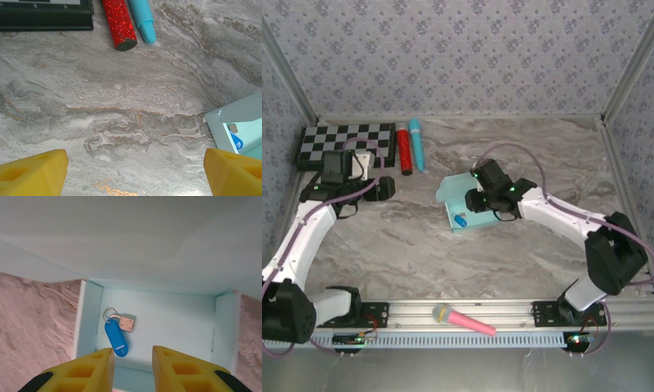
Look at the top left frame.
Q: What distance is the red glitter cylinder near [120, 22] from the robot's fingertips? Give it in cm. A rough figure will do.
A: 23 cm
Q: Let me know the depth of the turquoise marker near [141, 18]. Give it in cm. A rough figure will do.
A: 28 cm
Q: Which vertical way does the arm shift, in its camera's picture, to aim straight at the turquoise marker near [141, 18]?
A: Up
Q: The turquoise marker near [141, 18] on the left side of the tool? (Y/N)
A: N
